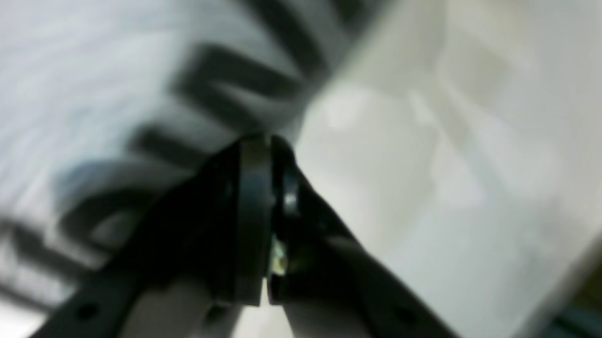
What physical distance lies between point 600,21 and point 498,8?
0.05 m

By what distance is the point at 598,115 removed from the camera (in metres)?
0.16

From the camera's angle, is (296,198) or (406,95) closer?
(296,198)

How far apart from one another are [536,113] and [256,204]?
113 millimetres

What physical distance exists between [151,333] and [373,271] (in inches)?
1.66

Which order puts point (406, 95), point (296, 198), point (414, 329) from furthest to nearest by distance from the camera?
point (406, 95)
point (296, 198)
point (414, 329)

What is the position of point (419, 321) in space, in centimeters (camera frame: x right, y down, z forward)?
(1.9, 2.4, 6.4)

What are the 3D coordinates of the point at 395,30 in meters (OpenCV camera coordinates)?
(0.028, -0.043, 0.126)

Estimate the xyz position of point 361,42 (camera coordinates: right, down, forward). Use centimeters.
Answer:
(1.8, -3.8, 12.4)

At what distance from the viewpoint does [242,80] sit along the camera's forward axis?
0.11m

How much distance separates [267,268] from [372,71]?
0.07 m

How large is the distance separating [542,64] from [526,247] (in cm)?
7.0

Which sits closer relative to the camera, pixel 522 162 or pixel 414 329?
pixel 414 329

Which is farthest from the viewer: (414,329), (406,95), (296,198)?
(406,95)

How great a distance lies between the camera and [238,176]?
9.5cm

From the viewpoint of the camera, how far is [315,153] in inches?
4.95

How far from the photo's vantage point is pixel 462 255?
6.04 inches

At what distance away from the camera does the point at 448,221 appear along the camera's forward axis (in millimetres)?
148

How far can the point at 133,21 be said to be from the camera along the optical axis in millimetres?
103

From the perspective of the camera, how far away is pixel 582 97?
0.516 ft

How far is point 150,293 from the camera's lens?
0.07 meters
